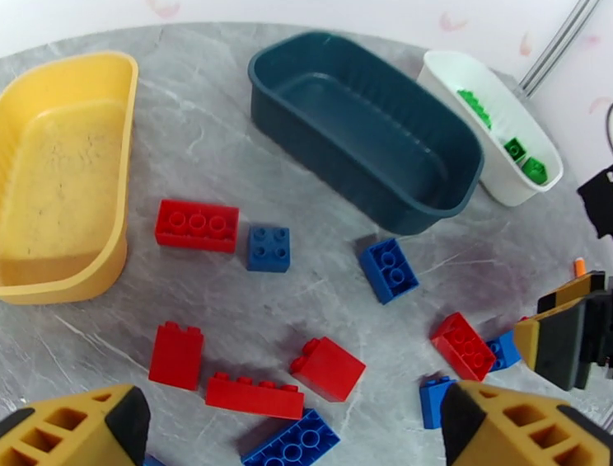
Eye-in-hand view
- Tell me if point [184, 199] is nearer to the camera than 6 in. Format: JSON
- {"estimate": false}
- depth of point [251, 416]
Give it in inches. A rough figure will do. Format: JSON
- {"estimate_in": 9}
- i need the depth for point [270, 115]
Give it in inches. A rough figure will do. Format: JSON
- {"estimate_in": 12}
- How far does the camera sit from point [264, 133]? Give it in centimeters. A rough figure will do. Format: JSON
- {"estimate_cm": 34}
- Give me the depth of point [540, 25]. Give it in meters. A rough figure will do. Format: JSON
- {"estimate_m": 0.49}
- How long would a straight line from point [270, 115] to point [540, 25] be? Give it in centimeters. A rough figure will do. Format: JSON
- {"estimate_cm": 65}
